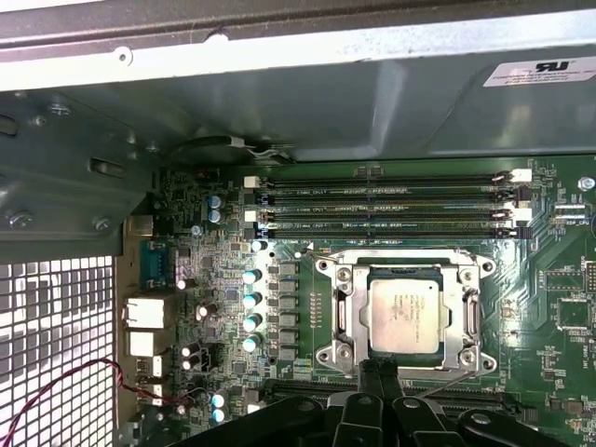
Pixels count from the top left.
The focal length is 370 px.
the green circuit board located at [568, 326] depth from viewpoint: 0.202 m
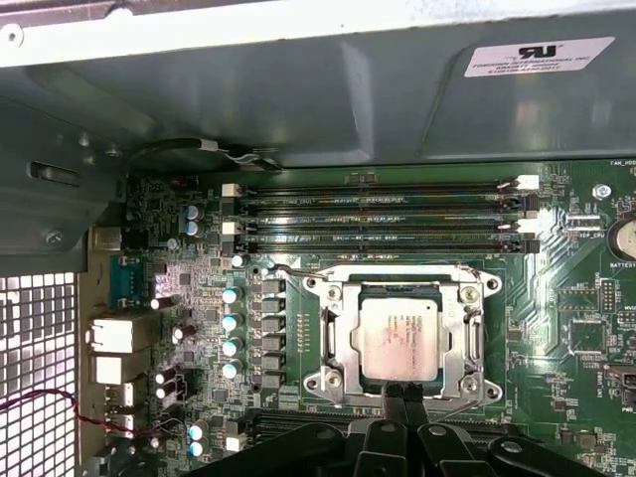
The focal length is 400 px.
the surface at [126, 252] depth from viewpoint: 0.230 m
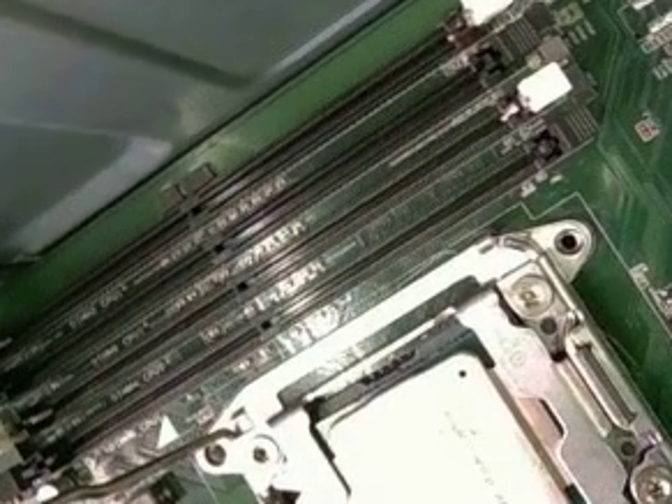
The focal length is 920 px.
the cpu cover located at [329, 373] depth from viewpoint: 0.206 m
